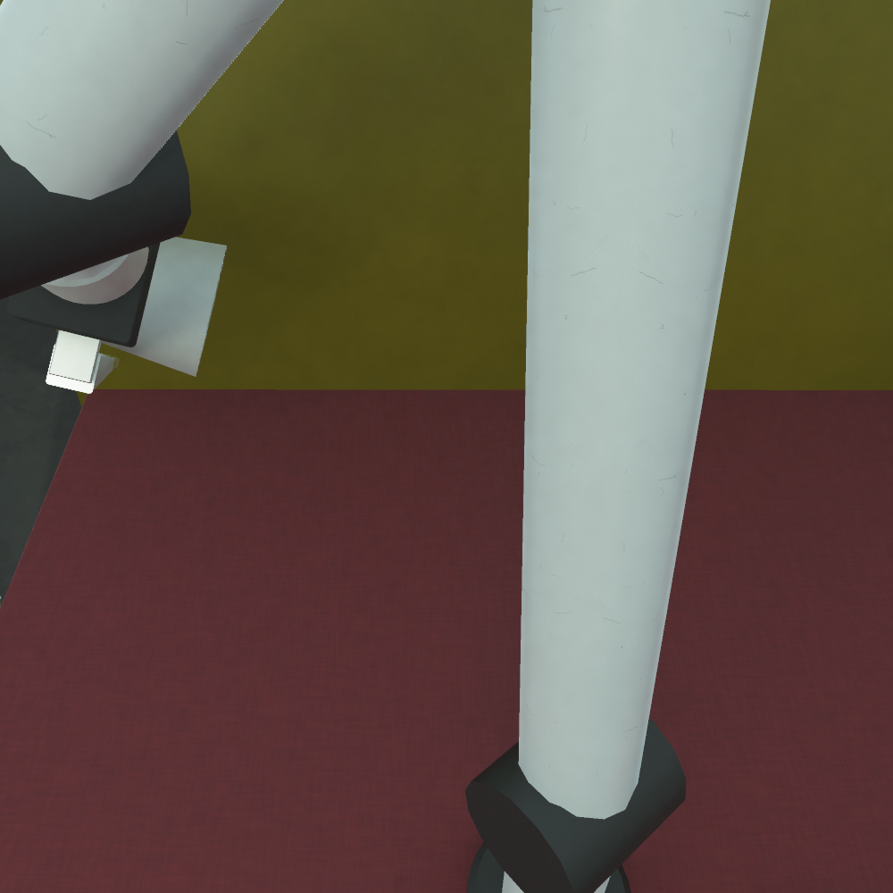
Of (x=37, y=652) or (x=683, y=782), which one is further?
(x=37, y=652)

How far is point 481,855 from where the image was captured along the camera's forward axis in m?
0.458

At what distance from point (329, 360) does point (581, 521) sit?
1.748ft

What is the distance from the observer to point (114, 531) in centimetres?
65.4

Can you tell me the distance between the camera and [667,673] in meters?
0.579

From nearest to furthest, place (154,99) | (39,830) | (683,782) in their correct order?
(154,99), (683,782), (39,830)

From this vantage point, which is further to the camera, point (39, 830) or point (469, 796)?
point (39, 830)

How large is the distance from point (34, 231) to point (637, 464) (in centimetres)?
16.7

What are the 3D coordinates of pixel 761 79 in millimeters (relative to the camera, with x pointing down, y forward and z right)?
(-245, 606, 210)

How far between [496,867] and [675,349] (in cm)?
33.5

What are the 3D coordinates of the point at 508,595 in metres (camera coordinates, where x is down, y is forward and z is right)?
(0.102, 0.621, 0.042)

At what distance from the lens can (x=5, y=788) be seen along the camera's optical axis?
0.513 meters

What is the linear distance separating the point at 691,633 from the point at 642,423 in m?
0.414

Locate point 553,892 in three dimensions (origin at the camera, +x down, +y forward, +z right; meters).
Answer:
(0.173, 0.352, 0.041)

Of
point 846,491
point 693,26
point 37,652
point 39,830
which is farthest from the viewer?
point 846,491

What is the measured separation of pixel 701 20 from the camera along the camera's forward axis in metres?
0.168

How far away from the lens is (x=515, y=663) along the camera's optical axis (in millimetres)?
581

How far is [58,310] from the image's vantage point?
0.394 metres

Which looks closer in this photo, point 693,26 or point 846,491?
point 693,26

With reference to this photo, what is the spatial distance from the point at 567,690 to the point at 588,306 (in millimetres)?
144

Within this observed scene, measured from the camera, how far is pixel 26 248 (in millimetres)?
237

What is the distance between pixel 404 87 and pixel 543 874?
0.481m

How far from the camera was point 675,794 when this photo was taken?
0.368 metres
